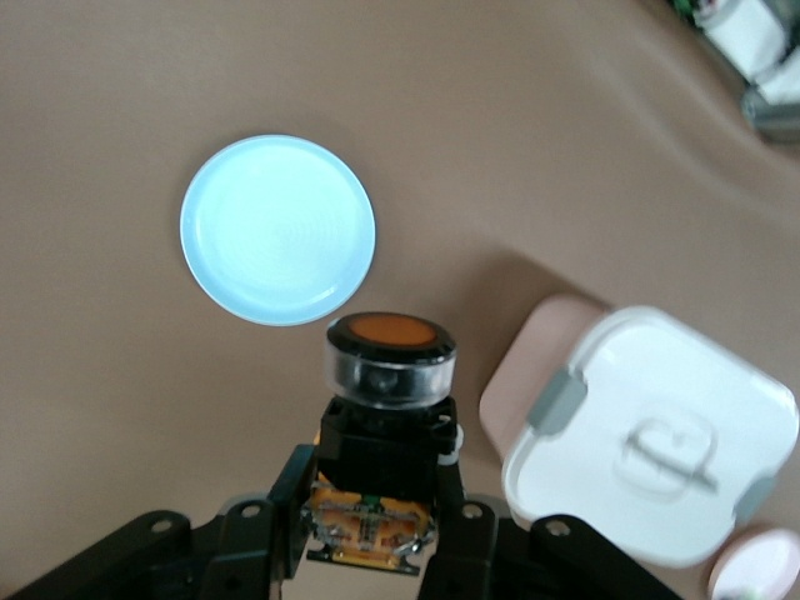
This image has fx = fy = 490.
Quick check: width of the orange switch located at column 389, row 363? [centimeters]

approx. 3.8 cm

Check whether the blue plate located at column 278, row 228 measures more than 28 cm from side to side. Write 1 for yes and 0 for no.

0

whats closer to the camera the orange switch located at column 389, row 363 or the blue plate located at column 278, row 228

the orange switch

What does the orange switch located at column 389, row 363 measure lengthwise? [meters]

approx. 0.071 m

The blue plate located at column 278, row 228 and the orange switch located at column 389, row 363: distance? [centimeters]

approx. 39.7 cm

